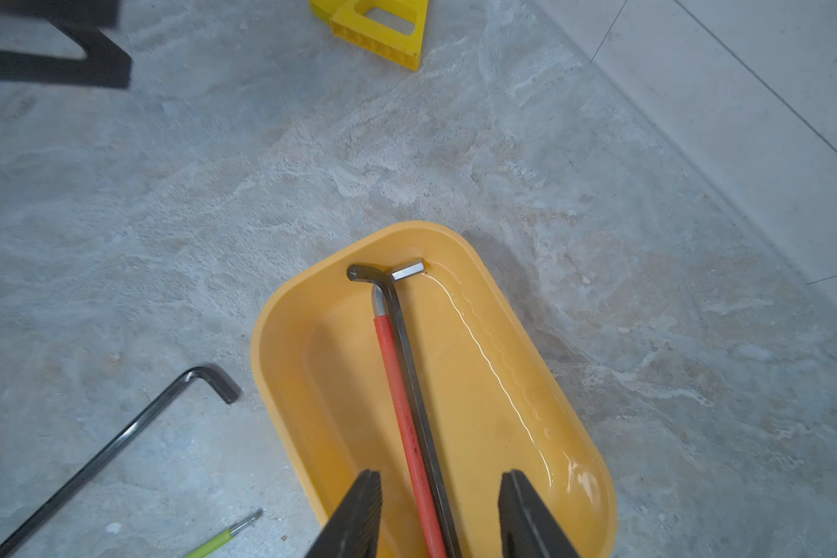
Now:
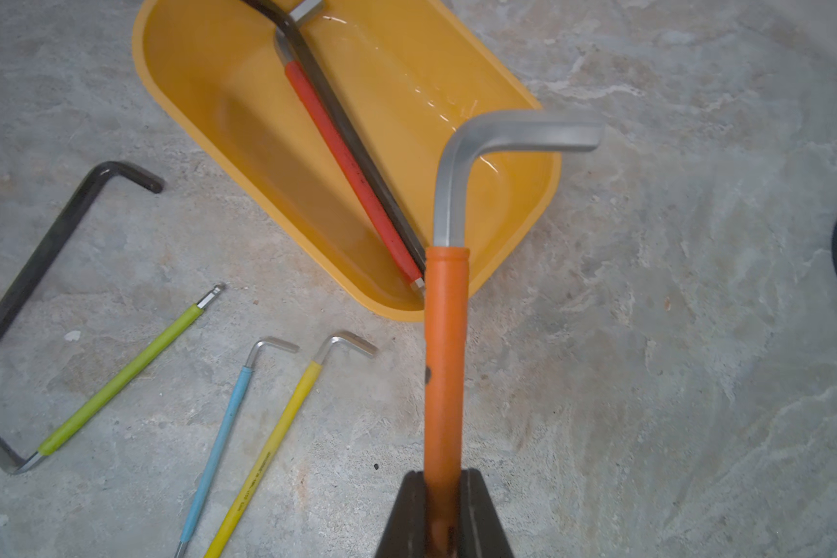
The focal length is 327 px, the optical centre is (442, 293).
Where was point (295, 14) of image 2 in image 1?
[397, 275]
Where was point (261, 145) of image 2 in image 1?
[334, 378]
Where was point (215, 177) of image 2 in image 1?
hidden
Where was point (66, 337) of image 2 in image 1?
[108, 527]
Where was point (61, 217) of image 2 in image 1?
[146, 410]
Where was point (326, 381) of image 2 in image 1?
out of view
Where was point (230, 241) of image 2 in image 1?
[279, 468]
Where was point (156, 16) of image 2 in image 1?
[282, 302]
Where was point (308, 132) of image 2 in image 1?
[379, 376]
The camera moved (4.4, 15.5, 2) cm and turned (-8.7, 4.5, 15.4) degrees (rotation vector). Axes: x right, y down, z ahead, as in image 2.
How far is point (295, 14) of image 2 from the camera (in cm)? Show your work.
Match in image 1: (397, 275)
Lens distortion: small, but non-square pixels can throw off triangulation
Depth by eye ≈ 24.5 cm
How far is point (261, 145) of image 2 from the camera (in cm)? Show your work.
Match in image 1: (334, 378)
Lens distortion: small, but non-square pixels can throw off triangulation
Depth by eye ≈ 25.1 cm
